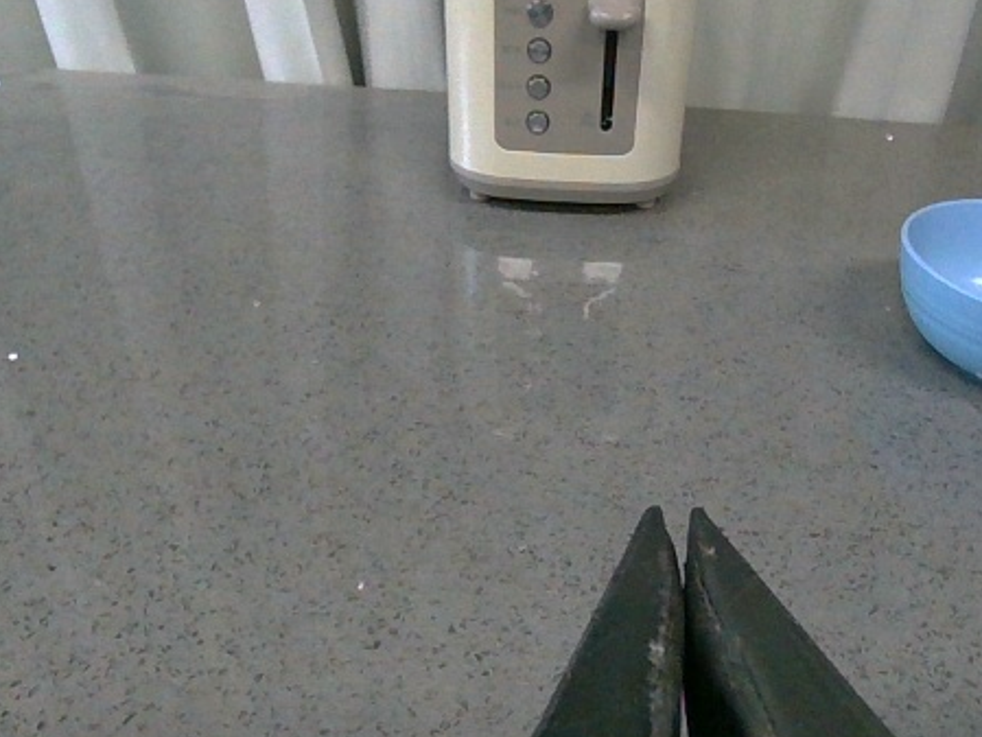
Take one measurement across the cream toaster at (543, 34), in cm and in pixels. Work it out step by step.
Real size ≈ 14.2 cm
Endpoints: (446, 31), (689, 40)
Size in pixels = √((689 - 446)² + (40 - 31)²) = 243 px
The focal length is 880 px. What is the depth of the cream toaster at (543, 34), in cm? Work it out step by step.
Distance from the camera = focal length · real size / size in pixels = 880 · 14.2 / 243 = 51.4 cm
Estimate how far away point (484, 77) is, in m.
0.516
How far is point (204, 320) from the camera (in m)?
0.434
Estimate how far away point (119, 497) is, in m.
0.322
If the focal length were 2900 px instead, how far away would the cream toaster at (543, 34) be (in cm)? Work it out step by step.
Distance from the camera = focal length · real size / size in pixels = 2900 · 14.2 / 243 = 169.5 cm
